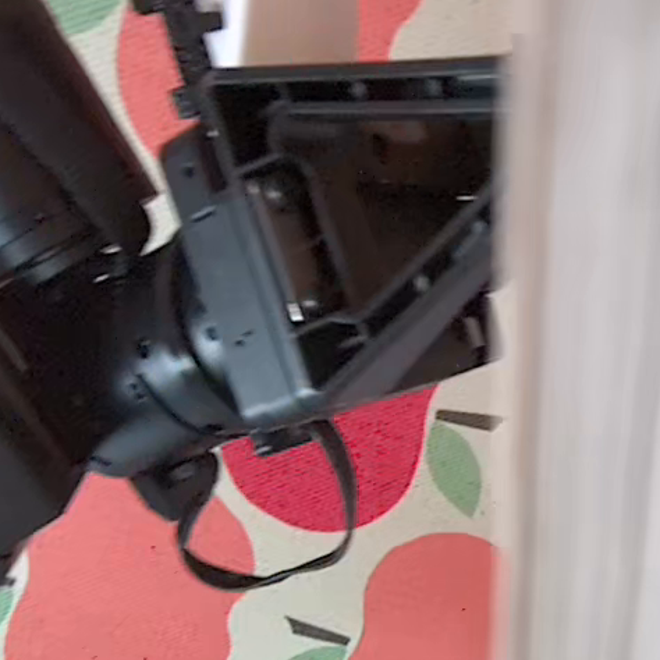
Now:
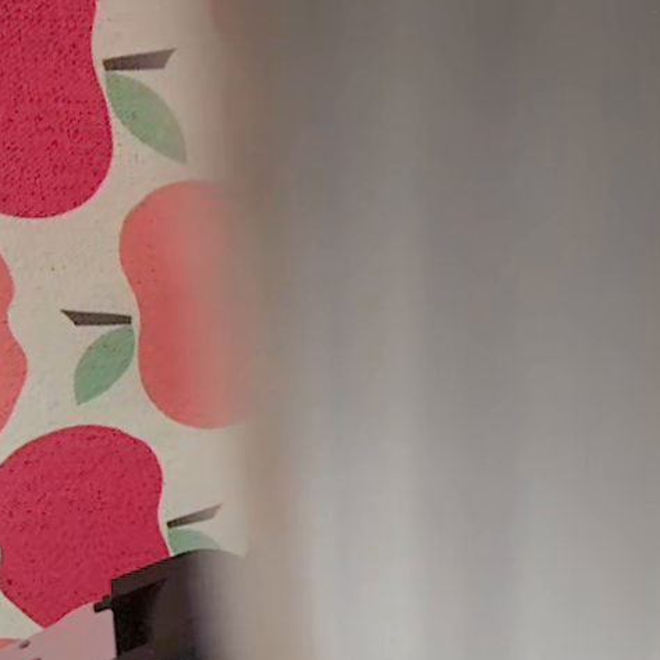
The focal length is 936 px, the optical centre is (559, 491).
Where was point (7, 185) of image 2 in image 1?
[291, 491]
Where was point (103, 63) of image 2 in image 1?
[437, 410]
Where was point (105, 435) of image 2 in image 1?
out of view
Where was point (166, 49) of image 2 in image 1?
[502, 414]
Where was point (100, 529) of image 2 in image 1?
out of view
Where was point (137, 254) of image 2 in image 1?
[385, 584]
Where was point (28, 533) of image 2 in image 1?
out of view
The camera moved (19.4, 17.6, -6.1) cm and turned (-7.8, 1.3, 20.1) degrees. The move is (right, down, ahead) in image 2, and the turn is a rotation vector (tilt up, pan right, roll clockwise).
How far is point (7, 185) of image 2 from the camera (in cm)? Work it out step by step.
In image 1: (291, 491)
Lens distortion: small, but non-square pixels can throw off triangulation
Depth by eye ≈ 63.5 cm
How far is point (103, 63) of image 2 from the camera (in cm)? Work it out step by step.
In image 1: (437, 410)
Lens distortion: small, but non-square pixels can throw off triangulation
Depth by eye ≈ 62.8 cm
